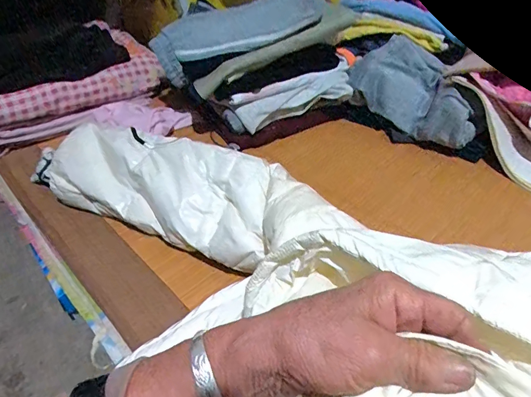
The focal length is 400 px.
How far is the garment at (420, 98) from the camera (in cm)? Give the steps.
Opposite edges: (357, 61), (474, 137)
Real span ~ 24.2 cm
Span in the image = sqrt((474 - 357)**2 + (137 - 61)**2) = 140 px
Depth = focal length * real span / span in the image = 400 * 24.2 / 140 = 69.1 cm
